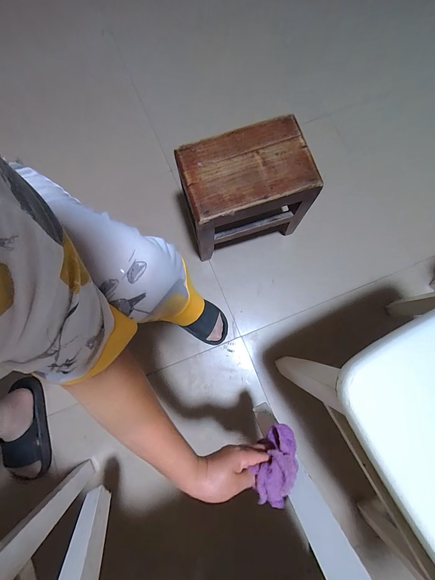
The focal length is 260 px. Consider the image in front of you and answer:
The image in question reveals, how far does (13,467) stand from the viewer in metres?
0.655

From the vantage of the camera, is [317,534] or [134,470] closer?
[317,534]

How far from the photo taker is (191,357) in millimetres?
752

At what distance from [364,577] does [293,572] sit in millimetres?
506

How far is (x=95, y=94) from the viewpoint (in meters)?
0.594

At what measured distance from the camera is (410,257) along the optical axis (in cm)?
78.4

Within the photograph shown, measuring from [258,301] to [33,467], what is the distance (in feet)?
2.412

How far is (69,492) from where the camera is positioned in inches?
22.39

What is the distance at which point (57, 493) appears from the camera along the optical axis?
1.777ft

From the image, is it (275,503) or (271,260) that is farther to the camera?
(271,260)

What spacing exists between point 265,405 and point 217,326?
255mm

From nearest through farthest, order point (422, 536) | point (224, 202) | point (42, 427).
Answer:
1. point (422, 536)
2. point (224, 202)
3. point (42, 427)

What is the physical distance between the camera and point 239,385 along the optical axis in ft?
2.396

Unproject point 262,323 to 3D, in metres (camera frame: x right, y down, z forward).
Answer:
(0.136, 0.101, 0.774)

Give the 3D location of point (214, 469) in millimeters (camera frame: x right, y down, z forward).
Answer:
(-4, 253, 360)

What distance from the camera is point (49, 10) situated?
1.510ft

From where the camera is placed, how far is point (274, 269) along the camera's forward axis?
77.8 centimetres

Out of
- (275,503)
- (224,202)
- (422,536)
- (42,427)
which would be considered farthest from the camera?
(42,427)

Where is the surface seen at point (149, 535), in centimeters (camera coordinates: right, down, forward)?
(-18.1, 65.3, 68.1)

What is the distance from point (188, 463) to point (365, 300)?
2.244 ft

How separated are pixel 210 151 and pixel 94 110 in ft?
1.039

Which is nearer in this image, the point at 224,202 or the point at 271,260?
the point at 224,202

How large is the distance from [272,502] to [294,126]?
72.3 cm
